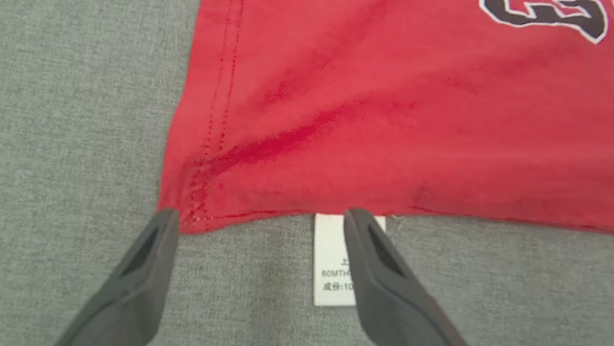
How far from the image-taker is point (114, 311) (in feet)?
0.233

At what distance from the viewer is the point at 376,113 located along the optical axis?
168 millimetres

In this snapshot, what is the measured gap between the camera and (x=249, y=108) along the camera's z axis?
0.149 meters

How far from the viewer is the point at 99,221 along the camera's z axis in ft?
0.403

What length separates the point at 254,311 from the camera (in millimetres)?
128

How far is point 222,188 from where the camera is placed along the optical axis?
13.6 cm

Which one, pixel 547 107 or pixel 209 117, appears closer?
pixel 209 117

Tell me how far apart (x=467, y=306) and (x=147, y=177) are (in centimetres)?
12.0

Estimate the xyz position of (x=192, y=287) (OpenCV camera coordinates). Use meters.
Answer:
(-0.035, 0.036, 0.125)

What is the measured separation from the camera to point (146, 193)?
0.427ft

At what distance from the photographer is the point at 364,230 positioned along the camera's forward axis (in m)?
0.096

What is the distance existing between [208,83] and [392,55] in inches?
3.25

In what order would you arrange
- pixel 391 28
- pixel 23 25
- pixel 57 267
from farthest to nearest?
pixel 391 28, pixel 23 25, pixel 57 267

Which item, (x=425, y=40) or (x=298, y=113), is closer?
(x=298, y=113)

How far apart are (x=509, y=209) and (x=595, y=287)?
4.6 centimetres

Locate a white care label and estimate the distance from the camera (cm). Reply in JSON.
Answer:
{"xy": [333, 267], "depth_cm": 14.1}

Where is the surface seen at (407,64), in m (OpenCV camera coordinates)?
(0.042, -0.047, 0.185)

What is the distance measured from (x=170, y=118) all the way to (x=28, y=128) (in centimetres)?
4.7
